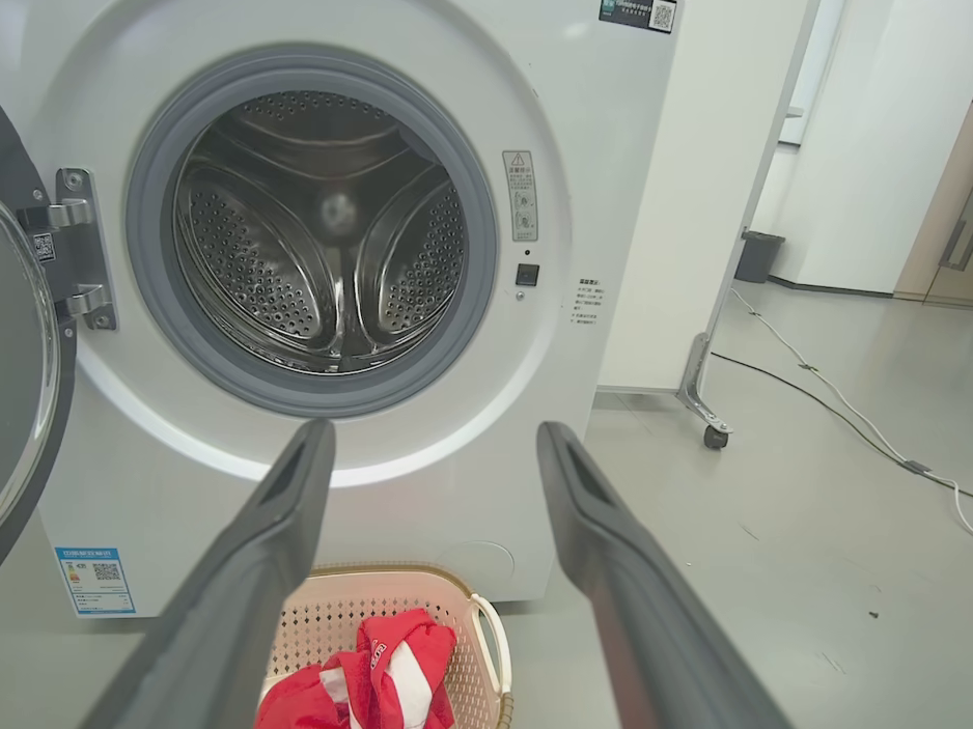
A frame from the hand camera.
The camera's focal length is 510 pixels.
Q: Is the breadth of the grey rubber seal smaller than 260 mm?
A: Nope.
